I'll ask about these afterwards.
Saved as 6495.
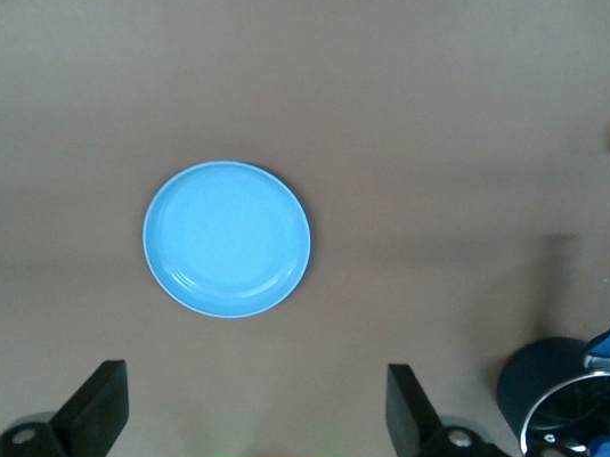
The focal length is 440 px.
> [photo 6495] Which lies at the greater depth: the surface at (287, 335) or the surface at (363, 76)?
surface at (287, 335)
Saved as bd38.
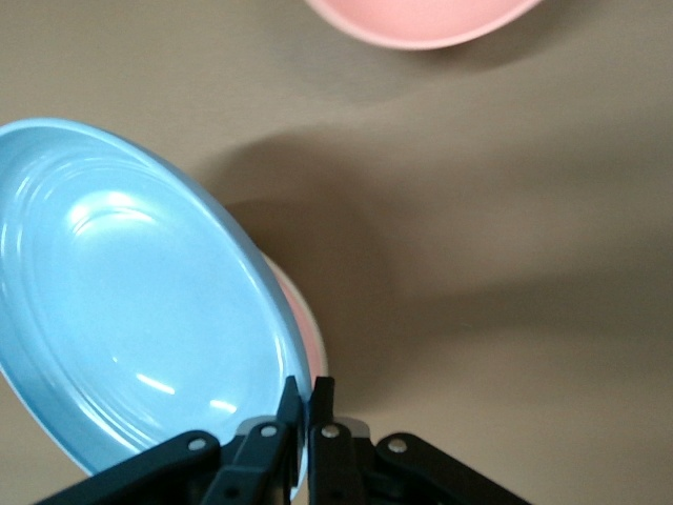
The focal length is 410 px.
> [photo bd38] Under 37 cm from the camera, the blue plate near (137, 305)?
Yep.
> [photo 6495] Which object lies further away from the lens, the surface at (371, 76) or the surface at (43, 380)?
surface at (43, 380)
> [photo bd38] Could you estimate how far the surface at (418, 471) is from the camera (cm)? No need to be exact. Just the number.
10
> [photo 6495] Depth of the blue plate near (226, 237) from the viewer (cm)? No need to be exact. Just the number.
54
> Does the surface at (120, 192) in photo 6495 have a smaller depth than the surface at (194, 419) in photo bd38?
Nope.
